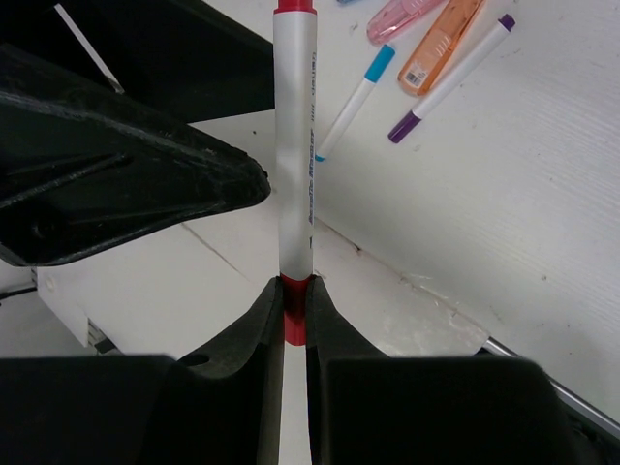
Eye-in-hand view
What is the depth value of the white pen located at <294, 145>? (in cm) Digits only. 12.0
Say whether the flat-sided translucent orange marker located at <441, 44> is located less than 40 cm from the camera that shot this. Yes
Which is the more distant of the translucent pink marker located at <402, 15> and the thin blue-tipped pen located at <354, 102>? thin blue-tipped pen
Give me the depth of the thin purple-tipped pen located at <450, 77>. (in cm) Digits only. 29.7
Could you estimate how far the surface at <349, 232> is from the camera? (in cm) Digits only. 39.7
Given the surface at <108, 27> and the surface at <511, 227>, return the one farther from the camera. surface at <511, 227>
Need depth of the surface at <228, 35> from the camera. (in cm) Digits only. 11.8
